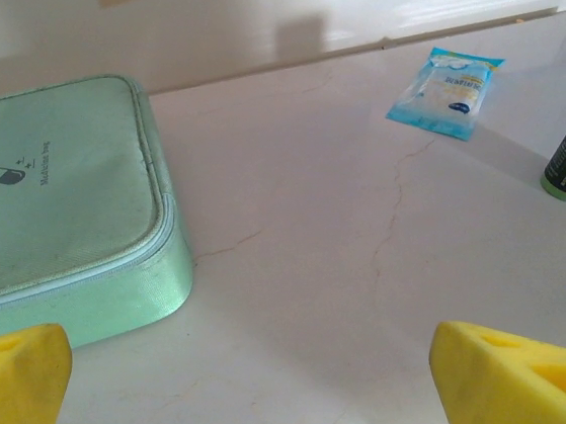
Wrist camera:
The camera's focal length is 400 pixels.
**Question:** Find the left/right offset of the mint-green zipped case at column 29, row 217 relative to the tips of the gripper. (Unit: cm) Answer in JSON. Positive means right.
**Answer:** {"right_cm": -15.3}

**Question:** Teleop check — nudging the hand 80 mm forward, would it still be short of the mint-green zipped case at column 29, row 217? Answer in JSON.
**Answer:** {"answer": true}

